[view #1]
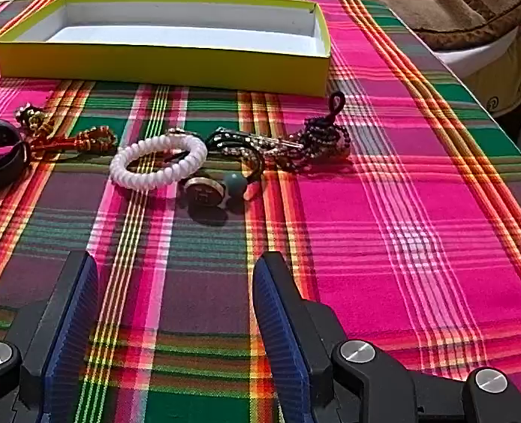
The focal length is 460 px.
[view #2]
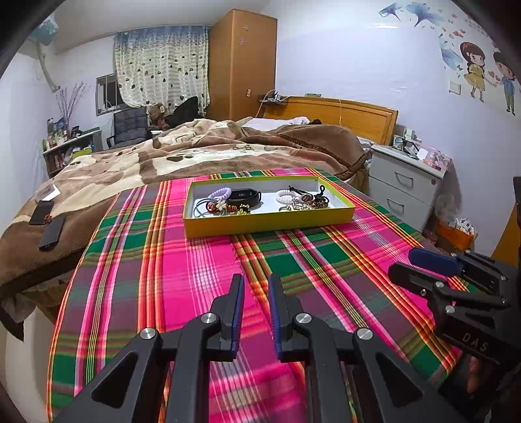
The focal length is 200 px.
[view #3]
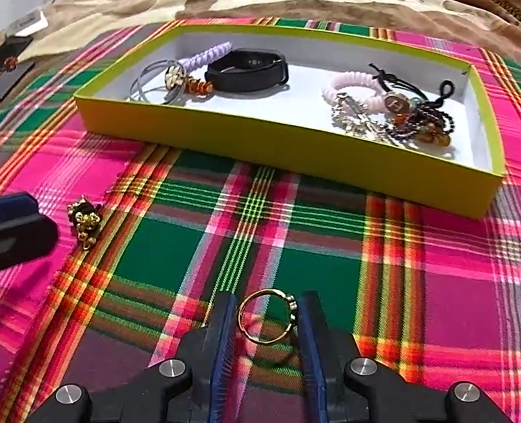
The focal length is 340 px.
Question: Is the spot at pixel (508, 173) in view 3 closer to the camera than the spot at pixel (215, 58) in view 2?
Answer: Yep.

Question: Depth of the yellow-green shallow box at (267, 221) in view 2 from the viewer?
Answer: 29.1 cm.

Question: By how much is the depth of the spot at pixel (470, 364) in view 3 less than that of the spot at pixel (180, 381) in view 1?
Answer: 5.3 cm.

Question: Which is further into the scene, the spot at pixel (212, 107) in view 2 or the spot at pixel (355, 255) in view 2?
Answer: The spot at pixel (212, 107) in view 2.

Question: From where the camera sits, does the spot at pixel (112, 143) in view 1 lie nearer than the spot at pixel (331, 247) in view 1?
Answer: Nope.

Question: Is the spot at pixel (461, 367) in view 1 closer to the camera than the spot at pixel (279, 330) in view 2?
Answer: Nope.

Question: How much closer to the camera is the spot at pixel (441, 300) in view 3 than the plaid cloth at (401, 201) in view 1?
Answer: 12.5 cm.

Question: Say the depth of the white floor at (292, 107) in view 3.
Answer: 23.3 cm.

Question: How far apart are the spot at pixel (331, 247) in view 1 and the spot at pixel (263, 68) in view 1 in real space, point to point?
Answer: 16.3 cm.

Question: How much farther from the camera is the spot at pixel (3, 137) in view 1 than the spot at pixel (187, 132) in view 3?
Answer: 5.2 cm.

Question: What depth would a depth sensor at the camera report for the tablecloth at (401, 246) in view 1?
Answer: 22.9 cm.

